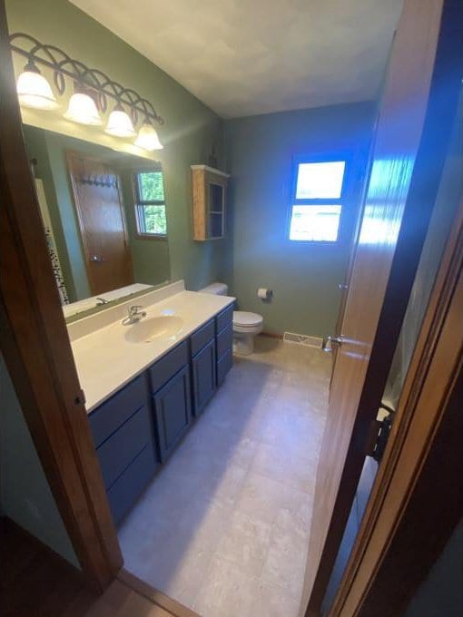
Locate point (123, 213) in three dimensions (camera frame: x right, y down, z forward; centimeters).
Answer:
(-74, -65, 173)

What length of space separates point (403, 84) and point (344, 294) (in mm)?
1568

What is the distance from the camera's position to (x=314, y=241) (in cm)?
270

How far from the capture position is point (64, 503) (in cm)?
85

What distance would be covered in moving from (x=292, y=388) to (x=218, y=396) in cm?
68

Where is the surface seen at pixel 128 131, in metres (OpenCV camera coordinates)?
(-0.62, -1.07, 1.51)

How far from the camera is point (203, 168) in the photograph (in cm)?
223

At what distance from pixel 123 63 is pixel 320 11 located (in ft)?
3.70

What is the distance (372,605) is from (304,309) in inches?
101

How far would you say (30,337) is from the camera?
2.11 feet

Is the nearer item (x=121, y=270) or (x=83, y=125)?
(x=83, y=125)

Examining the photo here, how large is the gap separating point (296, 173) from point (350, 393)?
2554 mm

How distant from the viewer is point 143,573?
1107 mm

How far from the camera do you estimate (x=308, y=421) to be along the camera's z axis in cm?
193

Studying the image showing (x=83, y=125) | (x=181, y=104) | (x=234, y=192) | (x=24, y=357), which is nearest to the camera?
(x=24, y=357)

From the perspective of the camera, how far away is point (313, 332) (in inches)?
118

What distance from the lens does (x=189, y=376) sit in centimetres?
167

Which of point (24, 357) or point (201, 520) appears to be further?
point (201, 520)

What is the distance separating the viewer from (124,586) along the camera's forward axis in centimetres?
106

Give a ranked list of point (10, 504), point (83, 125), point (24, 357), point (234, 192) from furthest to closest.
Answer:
point (234, 192) > point (83, 125) > point (10, 504) > point (24, 357)

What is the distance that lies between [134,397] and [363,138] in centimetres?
278

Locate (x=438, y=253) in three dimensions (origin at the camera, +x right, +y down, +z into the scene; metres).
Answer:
(0.36, -0.09, 0.43)
